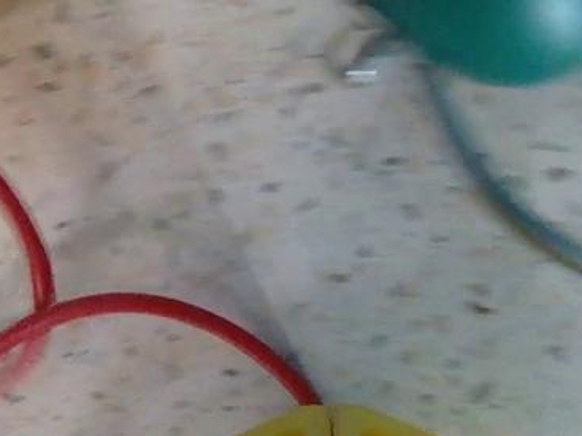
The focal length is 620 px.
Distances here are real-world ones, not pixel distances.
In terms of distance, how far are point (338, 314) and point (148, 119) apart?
1.69 inches

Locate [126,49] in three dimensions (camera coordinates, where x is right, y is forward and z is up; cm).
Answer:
(-2.6, 9.9, 2.7)

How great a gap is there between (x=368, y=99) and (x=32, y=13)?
0.186 feet

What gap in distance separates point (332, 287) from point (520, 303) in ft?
0.09

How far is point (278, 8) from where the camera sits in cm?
9.3

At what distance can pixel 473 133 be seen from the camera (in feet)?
0.29

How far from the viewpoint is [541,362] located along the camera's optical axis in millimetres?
89

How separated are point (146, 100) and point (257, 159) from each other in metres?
0.02

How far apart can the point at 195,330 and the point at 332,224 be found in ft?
0.09

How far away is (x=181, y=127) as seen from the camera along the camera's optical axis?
9.8 cm

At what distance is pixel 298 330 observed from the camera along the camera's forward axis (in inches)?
3.82

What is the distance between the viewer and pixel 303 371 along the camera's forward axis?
0.10 meters

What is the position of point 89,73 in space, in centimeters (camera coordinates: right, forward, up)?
(-3.2, 10.1, 2.3)

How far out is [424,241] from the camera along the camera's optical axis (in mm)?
91

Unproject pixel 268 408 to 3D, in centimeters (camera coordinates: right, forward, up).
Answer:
(-0.3, 9.9, -3.0)

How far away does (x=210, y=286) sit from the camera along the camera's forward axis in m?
0.10

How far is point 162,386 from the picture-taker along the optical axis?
0.10 metres
